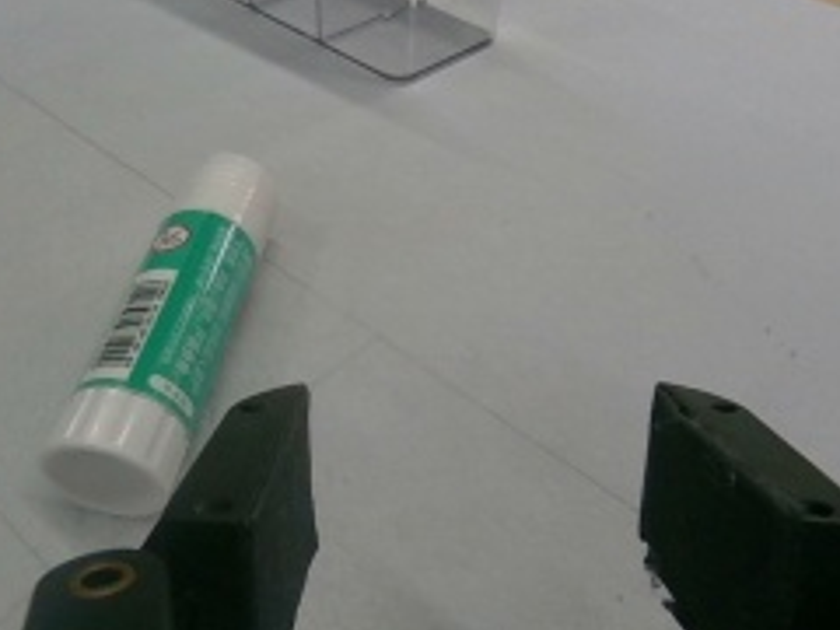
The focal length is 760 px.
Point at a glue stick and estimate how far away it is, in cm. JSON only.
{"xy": [127, 428], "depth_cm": 14.3}
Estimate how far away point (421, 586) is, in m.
0.151
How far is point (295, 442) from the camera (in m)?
0.092
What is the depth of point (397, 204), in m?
0.230
